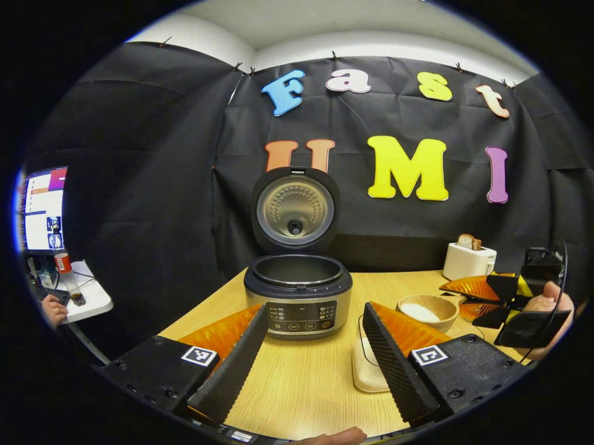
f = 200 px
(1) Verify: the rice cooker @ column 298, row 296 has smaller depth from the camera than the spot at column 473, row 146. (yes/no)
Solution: yes
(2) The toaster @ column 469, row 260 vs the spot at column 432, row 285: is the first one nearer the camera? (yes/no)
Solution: yes
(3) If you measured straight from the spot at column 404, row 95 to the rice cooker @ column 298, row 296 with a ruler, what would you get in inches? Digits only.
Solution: 37.4
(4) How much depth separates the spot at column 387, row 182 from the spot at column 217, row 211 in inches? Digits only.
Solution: 7.5
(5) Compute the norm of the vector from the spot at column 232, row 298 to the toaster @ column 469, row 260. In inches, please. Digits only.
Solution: 29.7
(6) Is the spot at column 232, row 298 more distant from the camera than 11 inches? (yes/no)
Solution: yes
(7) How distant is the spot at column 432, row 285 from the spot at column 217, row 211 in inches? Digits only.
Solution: 37.1
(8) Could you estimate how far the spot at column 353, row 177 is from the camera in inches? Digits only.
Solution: 28.1
